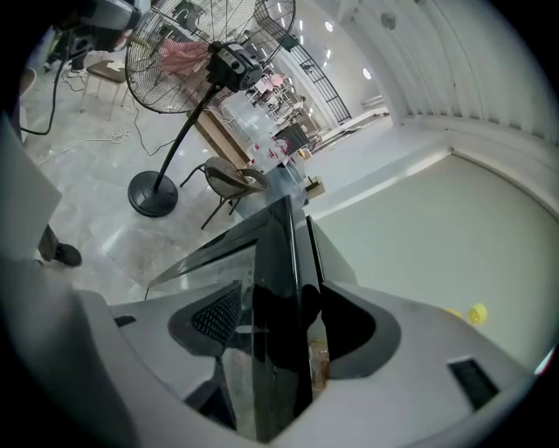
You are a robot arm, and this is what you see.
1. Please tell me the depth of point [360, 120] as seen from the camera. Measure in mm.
Maybe 4979 millimetres.
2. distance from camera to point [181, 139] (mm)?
554 millimetres, roughly.
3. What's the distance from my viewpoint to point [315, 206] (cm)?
Estimated at 143.1 centimetres.
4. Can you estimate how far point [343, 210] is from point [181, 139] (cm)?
Close to 148.4 centimetres.
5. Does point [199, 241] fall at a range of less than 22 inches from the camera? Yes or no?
No
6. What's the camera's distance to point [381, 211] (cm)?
Approximately 100.4 centimetres.
